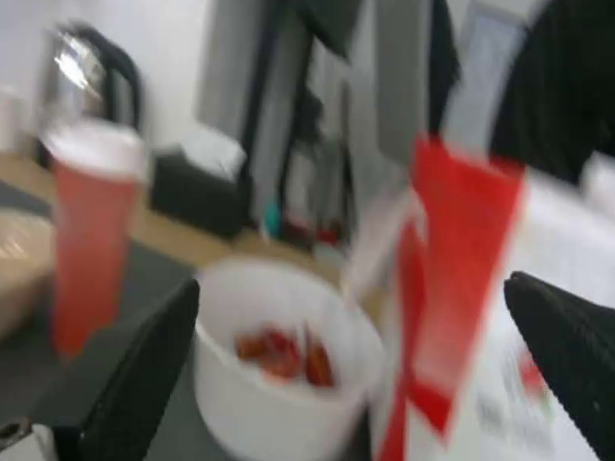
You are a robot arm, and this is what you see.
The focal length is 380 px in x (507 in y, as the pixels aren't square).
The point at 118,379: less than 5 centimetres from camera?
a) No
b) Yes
a
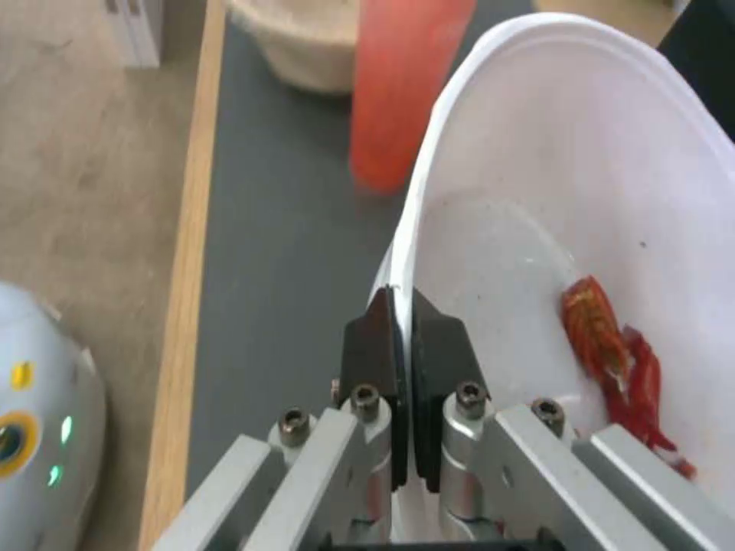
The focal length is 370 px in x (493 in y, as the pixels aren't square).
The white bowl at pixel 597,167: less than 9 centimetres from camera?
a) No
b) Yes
a
